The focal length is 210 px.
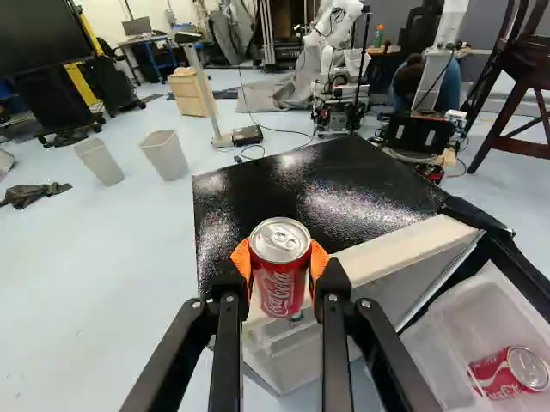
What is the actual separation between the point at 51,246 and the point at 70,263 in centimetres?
33.1

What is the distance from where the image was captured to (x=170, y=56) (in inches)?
215.18

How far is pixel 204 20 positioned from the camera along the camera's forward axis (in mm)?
6651

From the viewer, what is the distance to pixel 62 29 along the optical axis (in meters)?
2.22

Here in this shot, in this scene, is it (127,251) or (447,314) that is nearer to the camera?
(447,314)

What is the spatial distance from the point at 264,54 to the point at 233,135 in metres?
4.01

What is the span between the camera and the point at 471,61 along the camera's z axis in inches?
86.77

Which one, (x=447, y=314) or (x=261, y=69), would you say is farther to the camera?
(x=261, y=69)

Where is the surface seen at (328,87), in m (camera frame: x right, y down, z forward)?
(0.469, -1.335, 2.154)

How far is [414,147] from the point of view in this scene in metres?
1.24

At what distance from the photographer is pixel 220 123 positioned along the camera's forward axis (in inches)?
120.31

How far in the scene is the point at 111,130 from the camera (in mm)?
3226

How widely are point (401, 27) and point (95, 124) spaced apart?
458.8 centimetres

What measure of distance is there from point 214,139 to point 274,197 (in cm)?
236.3

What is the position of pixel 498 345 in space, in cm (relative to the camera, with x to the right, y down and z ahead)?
(32.8, 20.2, 30.3)

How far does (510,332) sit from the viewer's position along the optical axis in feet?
0.96

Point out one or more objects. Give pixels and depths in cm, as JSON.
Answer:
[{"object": "round silver lid", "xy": [281, 232], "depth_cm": 19.7}, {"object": "red drink can", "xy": [279, 279], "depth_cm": 18.6}, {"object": "pale wooden crate", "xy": [190, 93], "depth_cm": 302.1}]

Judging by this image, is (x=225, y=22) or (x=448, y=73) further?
(x=225, y=22)
